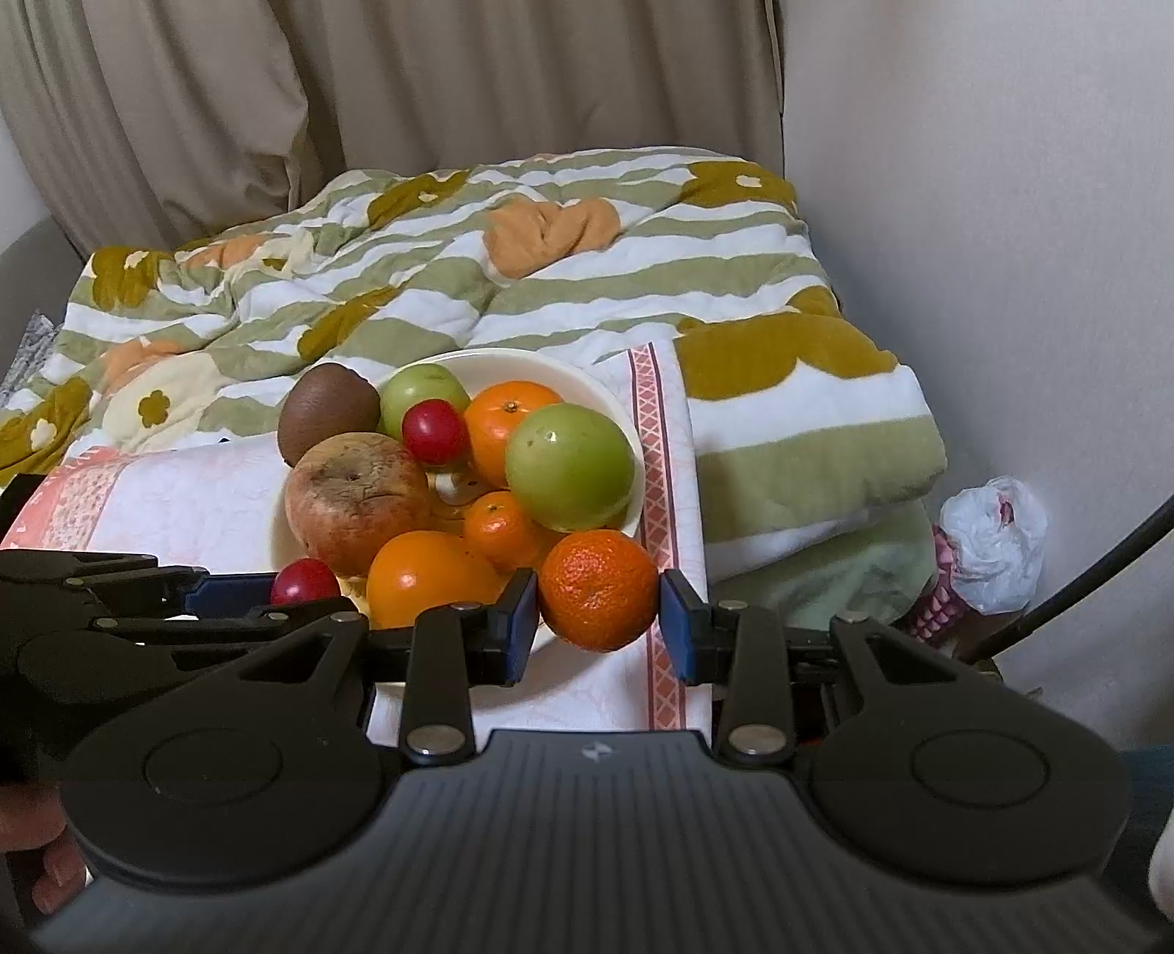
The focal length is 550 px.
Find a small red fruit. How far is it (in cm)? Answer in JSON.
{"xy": [434, 425], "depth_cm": 25.0}
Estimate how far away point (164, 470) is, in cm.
34.6
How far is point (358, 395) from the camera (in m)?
0.274
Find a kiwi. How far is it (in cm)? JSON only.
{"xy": [332, 398], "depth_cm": 26.6}
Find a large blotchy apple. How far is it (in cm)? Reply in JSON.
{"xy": [356, 492], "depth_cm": 22.1}
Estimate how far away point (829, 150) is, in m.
0.862
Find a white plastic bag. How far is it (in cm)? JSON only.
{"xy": [996, 525], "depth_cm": 49.7}
